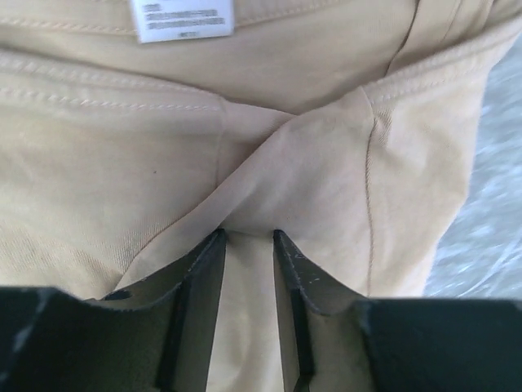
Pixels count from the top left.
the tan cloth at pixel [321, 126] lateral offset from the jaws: Right 32 millimeters.
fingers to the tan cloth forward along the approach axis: 31 millimeters.
